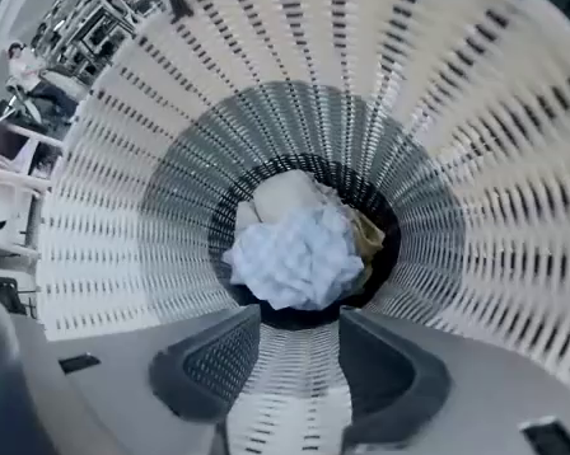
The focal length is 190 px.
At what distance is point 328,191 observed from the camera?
360 millimetres

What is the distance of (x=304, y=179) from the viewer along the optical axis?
0.347 metres

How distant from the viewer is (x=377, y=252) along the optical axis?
0.331 meters

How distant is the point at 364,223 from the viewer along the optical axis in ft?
1.125

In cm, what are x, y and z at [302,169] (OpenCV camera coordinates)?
(3.2, -10.9, 35.1)

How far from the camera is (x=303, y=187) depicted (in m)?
0.343

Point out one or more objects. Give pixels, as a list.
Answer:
- blue cloth [293, 257]

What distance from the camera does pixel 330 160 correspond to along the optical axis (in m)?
0.304

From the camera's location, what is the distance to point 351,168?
0.285 metres

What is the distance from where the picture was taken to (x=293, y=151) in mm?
321
